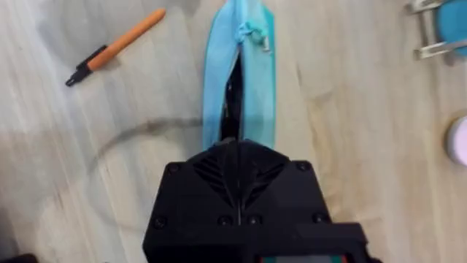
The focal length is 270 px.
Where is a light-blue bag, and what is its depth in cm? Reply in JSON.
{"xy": [242, 30], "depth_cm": 25.0}
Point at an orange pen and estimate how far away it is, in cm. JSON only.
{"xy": [106, 53], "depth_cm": 31.3}
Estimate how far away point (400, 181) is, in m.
0.415
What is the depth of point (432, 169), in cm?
42.4
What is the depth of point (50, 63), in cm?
30.9
